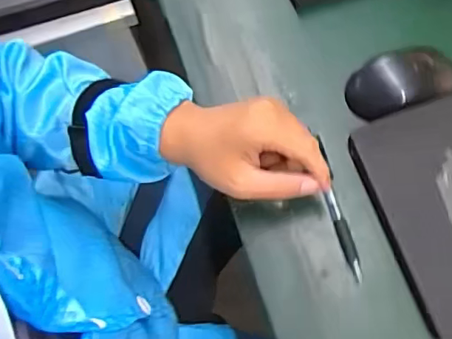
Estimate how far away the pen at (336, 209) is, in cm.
43.7
